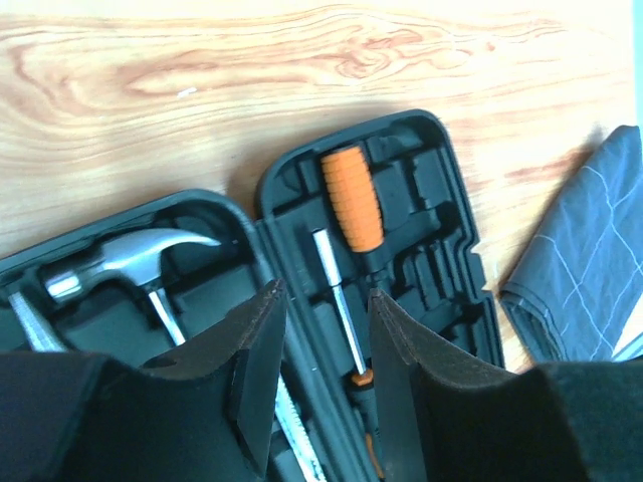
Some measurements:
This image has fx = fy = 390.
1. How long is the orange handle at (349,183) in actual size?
I'd put the orange handle at (349,183) at 61 millimeters.
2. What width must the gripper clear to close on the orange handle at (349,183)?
26 millimeters or so.
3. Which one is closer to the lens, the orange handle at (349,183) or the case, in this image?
It looks like the orange handle is nearer.
